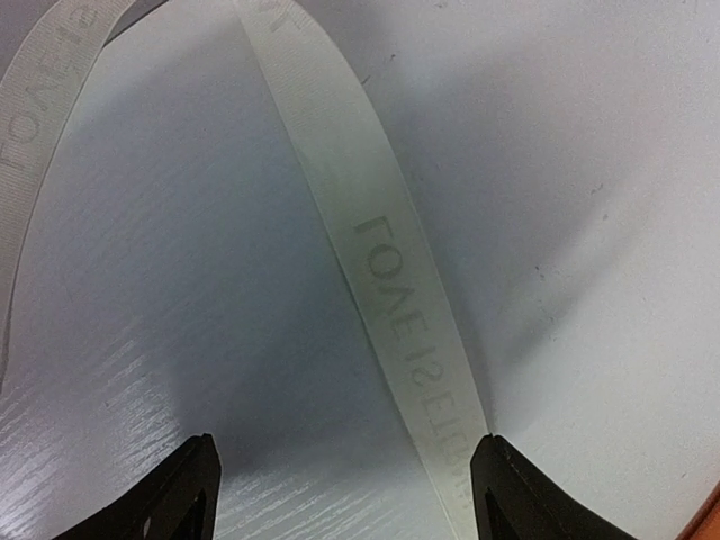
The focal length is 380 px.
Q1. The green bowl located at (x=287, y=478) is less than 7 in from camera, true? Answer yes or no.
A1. I don't see the green bowl anywhere in the frame.

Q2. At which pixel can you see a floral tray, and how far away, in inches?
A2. I can't answer that: there isn't a floral tray in the photo.

